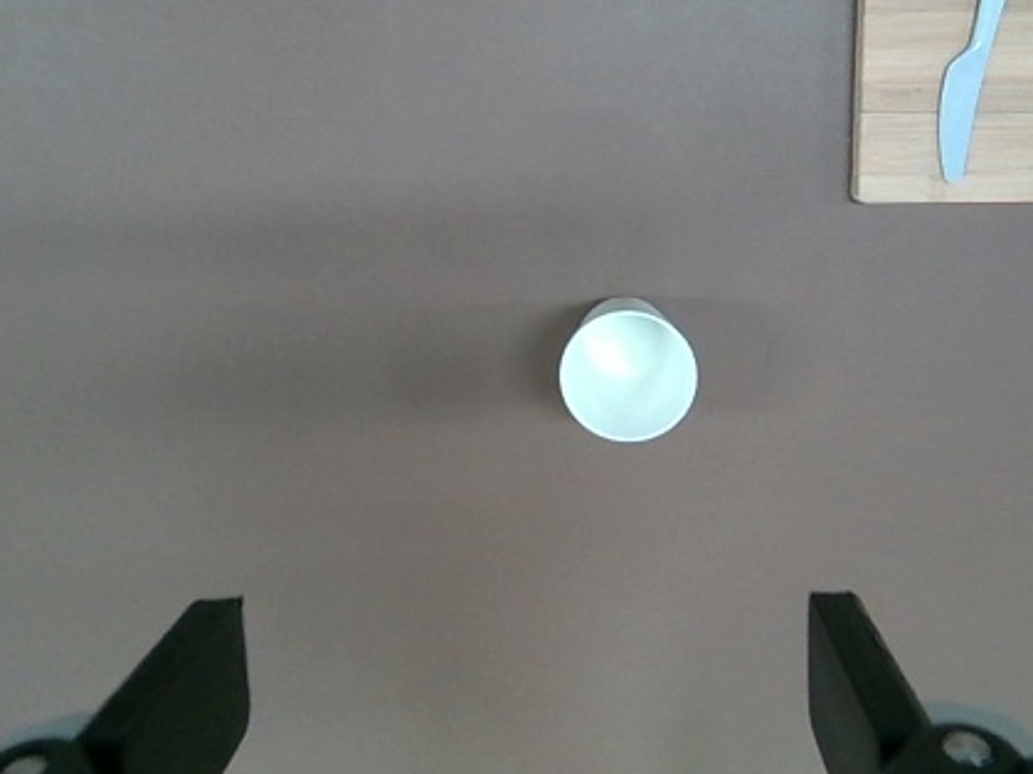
Planning a pinch grasp on the cup near (629, 370): how wide is it? Tell me briefly.
For the cup near (629, 370), the width is 3.0 in.
From this vantage point, how far off is the cup near (629, 370)? Tell me briefly.
The scene depth at the cup near (629, 370) is 22.2 in.
